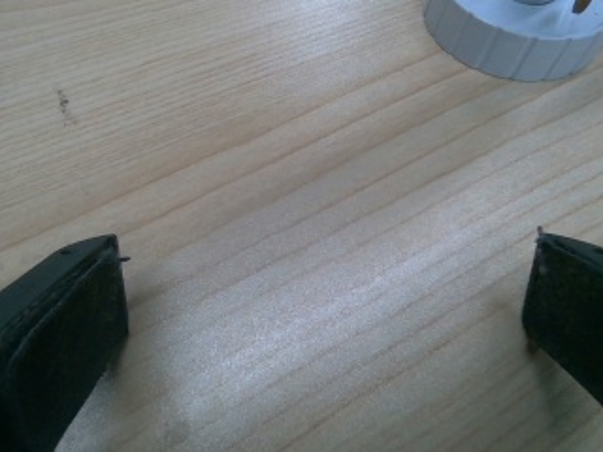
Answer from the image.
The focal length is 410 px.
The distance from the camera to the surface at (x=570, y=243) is 0.079 m.
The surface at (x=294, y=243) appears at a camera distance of 0.104 m.
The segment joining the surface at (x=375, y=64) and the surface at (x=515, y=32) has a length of 0.040 m.
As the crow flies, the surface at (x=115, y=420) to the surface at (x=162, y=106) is 0.087 m.
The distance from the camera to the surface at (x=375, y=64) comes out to 0.134 m.
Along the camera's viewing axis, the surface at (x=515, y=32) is 0.121 m out.
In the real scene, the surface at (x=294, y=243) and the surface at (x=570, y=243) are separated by 0.058 m, point to point.
